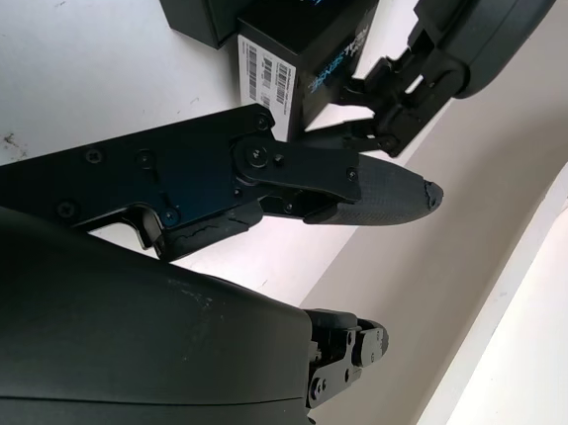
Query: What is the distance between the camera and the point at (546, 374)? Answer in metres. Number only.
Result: 0.665
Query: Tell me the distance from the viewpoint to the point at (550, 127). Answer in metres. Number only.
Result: 0.858
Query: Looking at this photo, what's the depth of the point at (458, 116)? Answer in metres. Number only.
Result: 0.852
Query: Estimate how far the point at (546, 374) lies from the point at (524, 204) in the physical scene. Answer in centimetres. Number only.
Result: 33.2
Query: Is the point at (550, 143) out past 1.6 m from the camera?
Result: nope
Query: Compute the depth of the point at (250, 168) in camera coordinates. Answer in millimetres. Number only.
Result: 90
